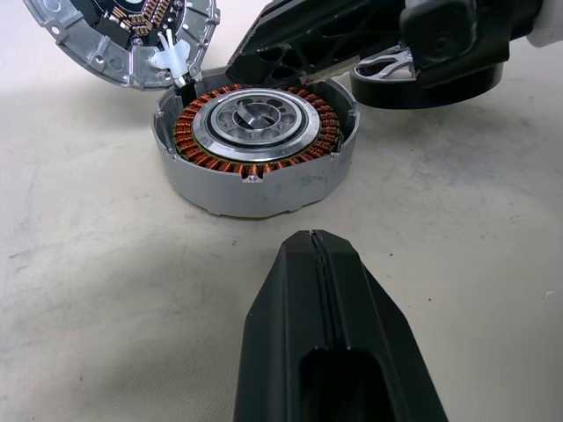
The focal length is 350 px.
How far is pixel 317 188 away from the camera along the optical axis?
0.145m

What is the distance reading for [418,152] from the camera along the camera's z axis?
0.595ft

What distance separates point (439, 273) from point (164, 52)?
0.512 ft

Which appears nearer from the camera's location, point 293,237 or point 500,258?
point 293,237

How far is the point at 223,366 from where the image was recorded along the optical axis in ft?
0.359

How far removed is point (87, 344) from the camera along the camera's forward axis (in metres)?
0.114

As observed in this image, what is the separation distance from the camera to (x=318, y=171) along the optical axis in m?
0.138

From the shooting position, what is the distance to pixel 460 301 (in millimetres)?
124

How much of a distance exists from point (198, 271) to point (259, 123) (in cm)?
7.2

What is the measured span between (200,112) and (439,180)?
0.392 ft

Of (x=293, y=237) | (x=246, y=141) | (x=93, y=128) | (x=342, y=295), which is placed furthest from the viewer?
(x=93, y=128)

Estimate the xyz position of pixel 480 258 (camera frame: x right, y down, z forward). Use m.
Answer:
(0.080, 0.018, 0.136)

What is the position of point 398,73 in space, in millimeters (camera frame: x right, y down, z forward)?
(67, -79, 194)

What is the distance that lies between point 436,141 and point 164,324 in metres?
0.163

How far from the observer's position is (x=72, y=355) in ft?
0.365

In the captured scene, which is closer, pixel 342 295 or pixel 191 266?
pixel 342 295

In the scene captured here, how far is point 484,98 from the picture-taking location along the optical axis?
0.710 ft

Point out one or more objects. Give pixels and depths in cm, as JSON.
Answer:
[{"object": "motor housing", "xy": [255, 145], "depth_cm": 14.8}]
